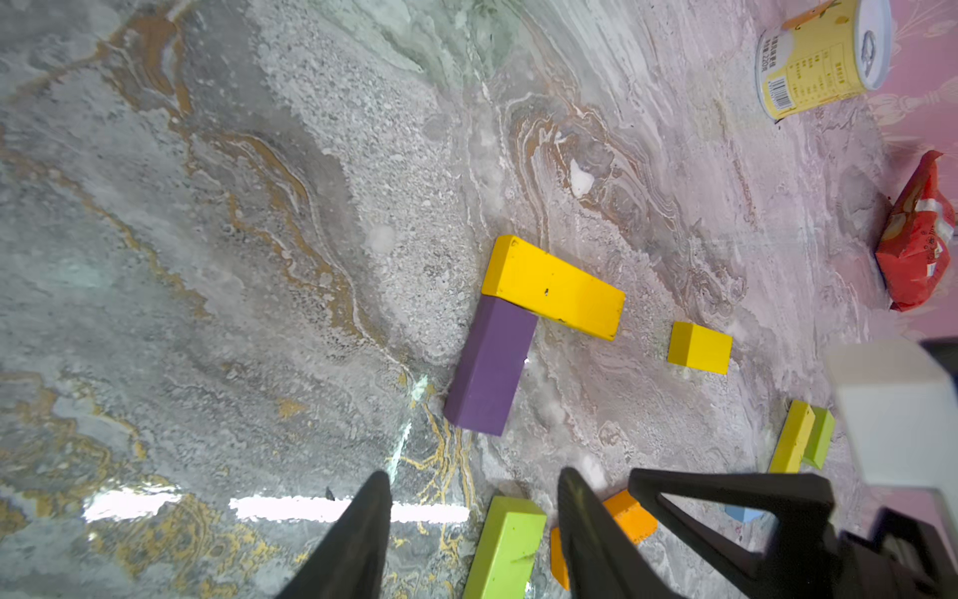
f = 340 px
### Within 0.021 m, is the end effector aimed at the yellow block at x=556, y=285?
No.

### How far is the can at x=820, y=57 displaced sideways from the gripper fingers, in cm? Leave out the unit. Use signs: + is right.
+26.9

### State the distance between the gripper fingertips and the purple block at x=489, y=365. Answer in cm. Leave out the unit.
7.0

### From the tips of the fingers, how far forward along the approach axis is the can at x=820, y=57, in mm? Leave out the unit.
248

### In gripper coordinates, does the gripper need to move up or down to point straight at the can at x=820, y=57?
up

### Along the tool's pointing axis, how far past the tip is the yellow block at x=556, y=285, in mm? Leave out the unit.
99

